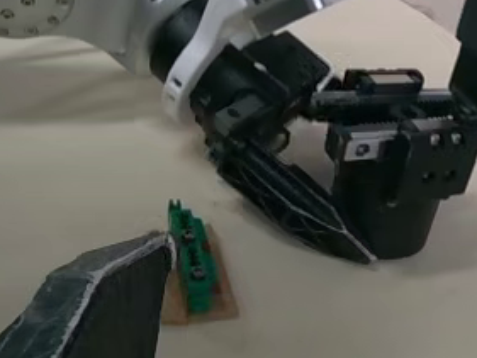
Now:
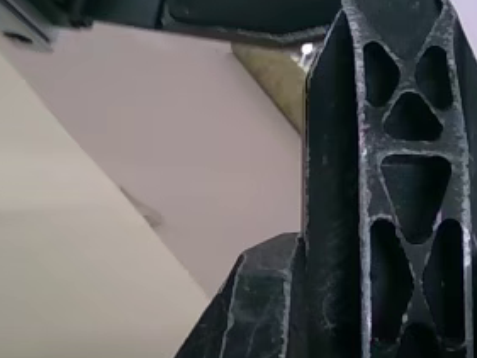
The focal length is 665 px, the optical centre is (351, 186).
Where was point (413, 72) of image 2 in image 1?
moved
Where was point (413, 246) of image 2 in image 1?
moved
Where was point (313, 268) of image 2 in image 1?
on the gripper
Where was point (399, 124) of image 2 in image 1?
moved
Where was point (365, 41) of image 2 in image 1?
moved
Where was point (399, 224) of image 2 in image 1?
moved
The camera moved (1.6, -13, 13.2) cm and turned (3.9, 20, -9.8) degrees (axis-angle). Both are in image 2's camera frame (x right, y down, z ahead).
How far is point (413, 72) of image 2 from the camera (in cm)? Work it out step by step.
In image 1: it moved, so can't triangulate
Depth by eye ≈ 9.9 cm
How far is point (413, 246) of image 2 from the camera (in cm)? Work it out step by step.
In image 1: it moved, so can't triangulate
Depth by eye ≈ 9.2 cm
